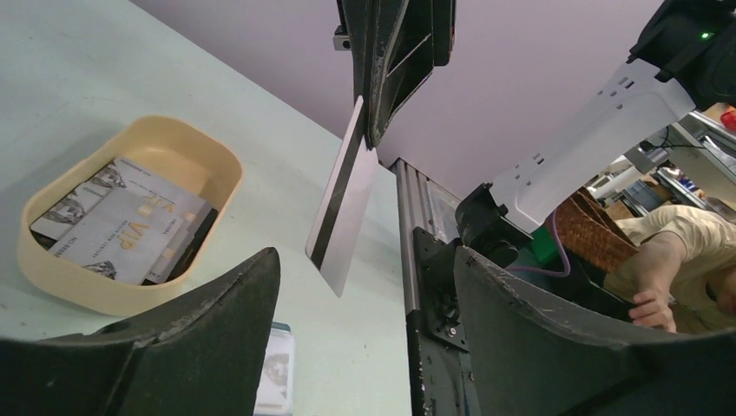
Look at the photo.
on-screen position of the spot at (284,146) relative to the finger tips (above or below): above
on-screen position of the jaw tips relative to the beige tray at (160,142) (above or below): below
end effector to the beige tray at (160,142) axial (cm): 20
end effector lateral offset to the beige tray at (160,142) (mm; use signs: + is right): -200
